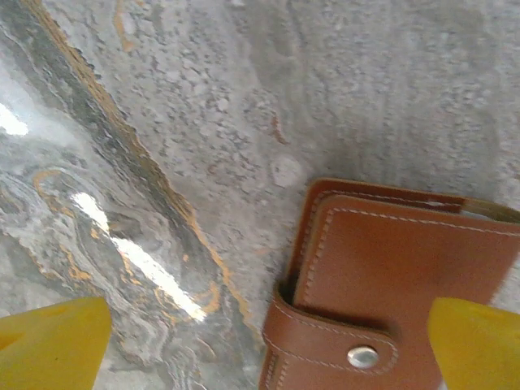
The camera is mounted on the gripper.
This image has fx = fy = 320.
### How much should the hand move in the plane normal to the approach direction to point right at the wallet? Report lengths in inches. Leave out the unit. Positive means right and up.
[1.3, 0.6]

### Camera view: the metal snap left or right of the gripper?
right

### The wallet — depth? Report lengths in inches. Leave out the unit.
3.8

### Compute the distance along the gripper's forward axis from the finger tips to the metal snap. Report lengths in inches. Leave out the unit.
0.2

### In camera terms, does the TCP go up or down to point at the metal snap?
down

